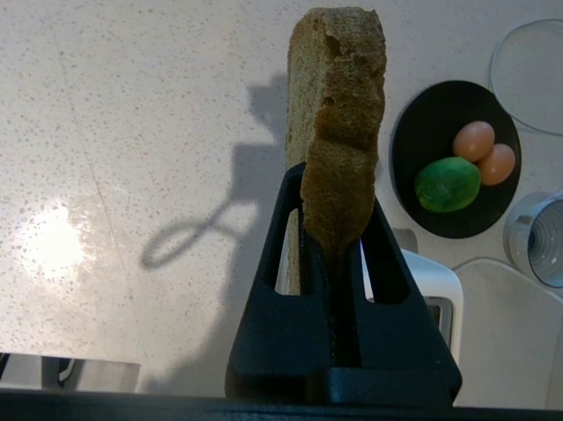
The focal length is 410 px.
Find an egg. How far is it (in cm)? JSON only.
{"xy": [473, 142], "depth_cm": 49.0}
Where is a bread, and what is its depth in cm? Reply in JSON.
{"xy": [337, 44], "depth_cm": 9.0}
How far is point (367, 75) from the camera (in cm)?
8.7
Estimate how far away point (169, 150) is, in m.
0.423
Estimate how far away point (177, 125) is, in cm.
42.4
